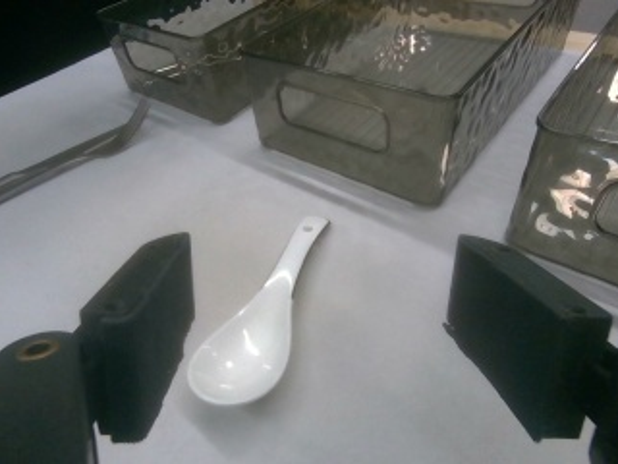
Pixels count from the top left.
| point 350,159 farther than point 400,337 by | 71 millimeters |
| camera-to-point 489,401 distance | 185 millimeters |
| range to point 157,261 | 82 millimeters |
